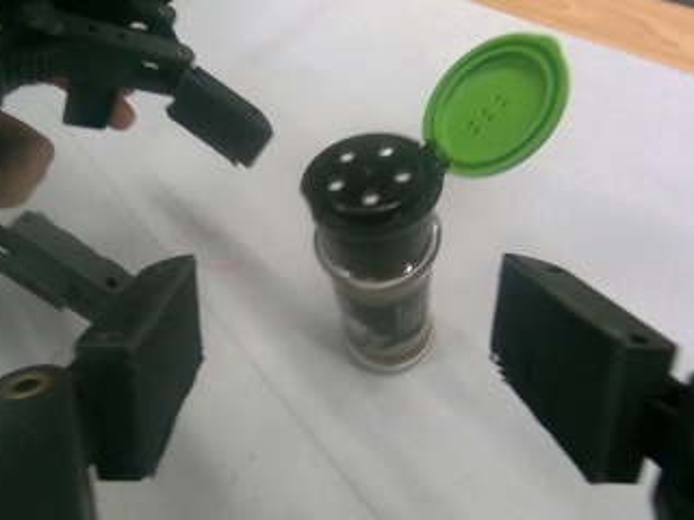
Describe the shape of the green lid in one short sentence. It is a flat, rounded disc with a small pointed tab at its edge.
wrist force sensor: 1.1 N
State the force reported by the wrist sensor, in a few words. 1.1 N
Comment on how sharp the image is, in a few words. Somewhat blurry and soft
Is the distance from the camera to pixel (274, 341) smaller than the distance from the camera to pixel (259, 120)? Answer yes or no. no
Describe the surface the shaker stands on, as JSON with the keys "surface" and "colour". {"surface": "flat, smooth covering with a faint line across it", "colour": "white"}
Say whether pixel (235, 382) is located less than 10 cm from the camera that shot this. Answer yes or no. no
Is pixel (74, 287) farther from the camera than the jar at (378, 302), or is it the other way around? The jar at (378, 302) is more distant.
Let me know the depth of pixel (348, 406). I'd say 20.7 cm.
